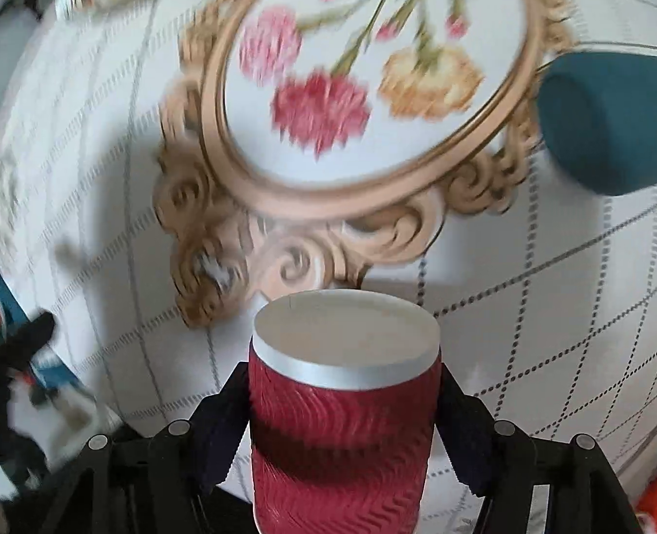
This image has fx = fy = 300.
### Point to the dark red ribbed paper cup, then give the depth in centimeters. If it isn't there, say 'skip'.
column 343, row 461, 7.2 cm

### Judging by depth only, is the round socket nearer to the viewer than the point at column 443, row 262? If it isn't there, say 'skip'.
skip

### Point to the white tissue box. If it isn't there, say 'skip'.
skip

